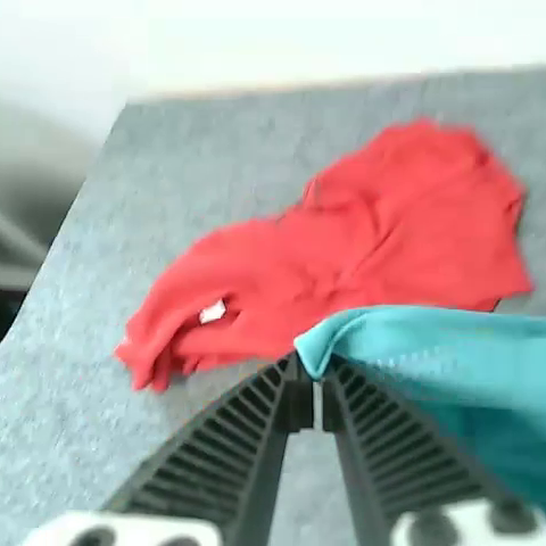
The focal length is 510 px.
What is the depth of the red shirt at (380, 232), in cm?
37.1
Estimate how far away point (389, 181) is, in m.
0.390
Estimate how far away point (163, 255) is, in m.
0.465
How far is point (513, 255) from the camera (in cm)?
35.0
